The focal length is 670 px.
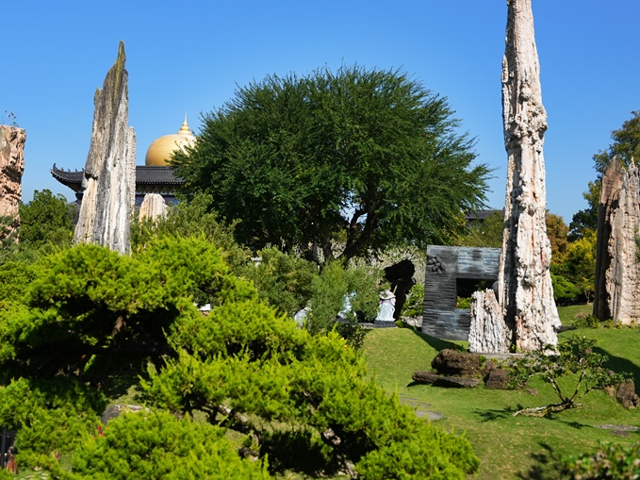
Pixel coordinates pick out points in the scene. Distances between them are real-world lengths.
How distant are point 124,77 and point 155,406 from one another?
528 cm

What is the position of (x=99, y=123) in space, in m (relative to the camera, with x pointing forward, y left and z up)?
(9.66, 3.25, 1.72)

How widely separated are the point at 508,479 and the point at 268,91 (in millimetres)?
24792

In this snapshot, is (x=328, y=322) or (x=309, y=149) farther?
(x=309, y=149)

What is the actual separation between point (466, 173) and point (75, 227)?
990 inches

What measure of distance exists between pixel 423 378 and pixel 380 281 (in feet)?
26.0

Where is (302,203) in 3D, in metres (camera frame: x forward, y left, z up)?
(28.88, 0.78, 1.58)

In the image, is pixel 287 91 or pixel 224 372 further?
pixel 287 91

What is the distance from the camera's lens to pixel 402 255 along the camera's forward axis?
4547 centimetres

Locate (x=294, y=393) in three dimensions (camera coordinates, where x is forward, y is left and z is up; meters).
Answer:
(6.29, 0.24, -1.42)

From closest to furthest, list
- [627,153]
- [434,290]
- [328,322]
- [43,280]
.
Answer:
[43,280], [328,322], [434,290], [627,153]

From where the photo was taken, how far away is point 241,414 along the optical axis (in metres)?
6.44

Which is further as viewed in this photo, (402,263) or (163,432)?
(402,263)

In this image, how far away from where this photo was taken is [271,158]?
1156 inches

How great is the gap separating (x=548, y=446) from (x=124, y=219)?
23.8ft

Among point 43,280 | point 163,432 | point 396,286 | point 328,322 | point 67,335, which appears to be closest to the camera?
point 163,432

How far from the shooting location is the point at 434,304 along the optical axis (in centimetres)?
2381

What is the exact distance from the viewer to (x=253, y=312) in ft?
23.5

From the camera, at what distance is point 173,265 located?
24.8 ft

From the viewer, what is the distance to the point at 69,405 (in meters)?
7.21

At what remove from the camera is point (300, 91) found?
3117cm

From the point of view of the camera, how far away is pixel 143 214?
20.5 metres

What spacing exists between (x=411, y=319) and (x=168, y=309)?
23346 mm
